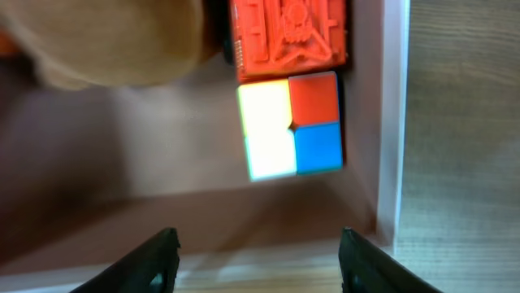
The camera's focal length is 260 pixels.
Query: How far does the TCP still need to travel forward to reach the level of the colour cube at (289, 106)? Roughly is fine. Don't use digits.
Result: Two inches.
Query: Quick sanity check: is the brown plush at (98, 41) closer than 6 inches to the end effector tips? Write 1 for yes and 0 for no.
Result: 1
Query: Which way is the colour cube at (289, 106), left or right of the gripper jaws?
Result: Right.
